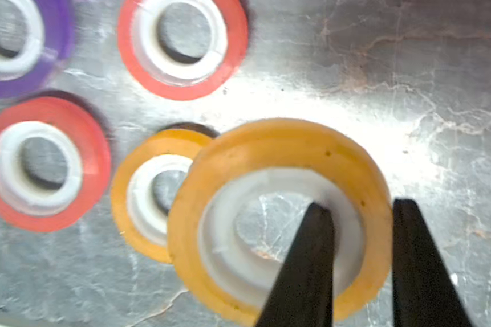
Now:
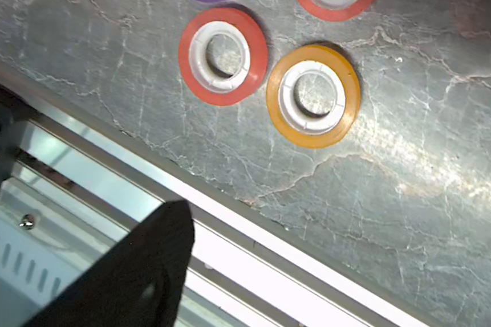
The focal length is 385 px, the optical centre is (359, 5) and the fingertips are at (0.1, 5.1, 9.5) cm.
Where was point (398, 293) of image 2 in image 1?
out of view
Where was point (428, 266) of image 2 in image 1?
out of view
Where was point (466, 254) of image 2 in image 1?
out of view
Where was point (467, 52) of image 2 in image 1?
[364, 111]
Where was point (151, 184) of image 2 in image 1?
out of view
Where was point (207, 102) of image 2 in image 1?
[29, 228]
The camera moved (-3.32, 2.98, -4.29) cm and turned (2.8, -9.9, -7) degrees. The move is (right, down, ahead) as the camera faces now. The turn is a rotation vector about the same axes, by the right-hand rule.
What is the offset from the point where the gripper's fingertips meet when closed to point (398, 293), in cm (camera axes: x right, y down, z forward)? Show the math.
In image 1: out of view, so can't triangulate
Depth by eye ≈ 22.1 cm
Right of the camera ≈ 2.3 cm
Down from the camera ≈ 15.5 cm
Offset = (right, down, depth) - fingertips = (2.3, 15.5, 22.1) - (0.1, 5.1, 9.5) = (2.2, 10.4, 12.6) cm
Is that point where the fingertips would close? no
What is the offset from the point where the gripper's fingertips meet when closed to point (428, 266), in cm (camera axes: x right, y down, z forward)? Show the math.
In image 1: out of view, so can't triangulate
Depth by eye ≈ 21.7 cm
Right of the camera ≈ 3.9 cm
Down from the camera ≈ 13.8 cm
Offset = (right, down, depth) - fingertips = (3.9, 13.8, 21.7) - (0.1, 5.1, 9.5) = (3.8, 8.7, 12.2) cm
Is that point where the fingertips would close? no
